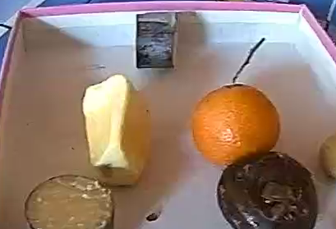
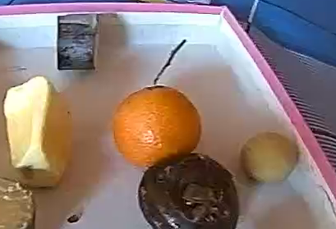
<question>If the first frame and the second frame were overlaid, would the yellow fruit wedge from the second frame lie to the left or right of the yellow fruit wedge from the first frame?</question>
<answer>Left</answer>
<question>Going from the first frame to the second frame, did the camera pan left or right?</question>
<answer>Right</answer>
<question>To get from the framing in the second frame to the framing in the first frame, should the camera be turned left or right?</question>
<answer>Left</answer>
